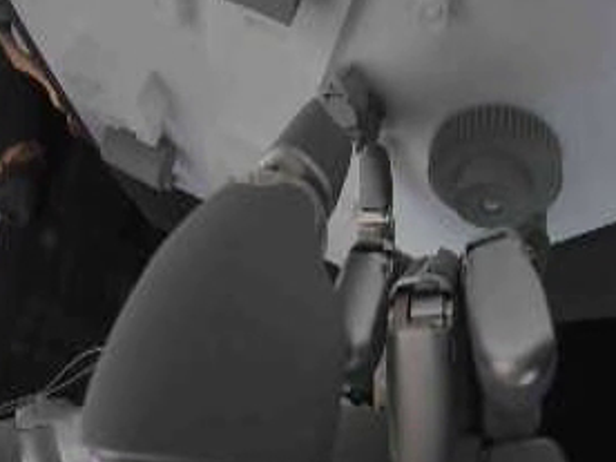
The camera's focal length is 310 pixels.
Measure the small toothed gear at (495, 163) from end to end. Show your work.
Real size ≈ 4.6 cm
Edge pixels: (487, 226), (503, 104)
Apparent size = √((503 − 487)² + (226 − 104)²) = 123 px
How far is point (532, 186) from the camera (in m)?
0.107
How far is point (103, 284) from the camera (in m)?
1.216
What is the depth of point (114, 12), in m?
0.114
